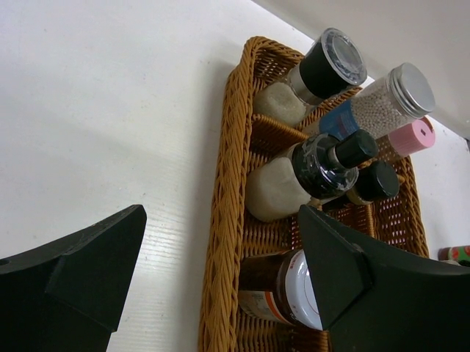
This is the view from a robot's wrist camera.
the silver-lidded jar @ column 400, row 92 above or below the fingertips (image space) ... above
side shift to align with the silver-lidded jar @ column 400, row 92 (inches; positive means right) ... 6.8
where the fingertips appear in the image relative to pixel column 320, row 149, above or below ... below
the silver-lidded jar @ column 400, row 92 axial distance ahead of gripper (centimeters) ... 16.1
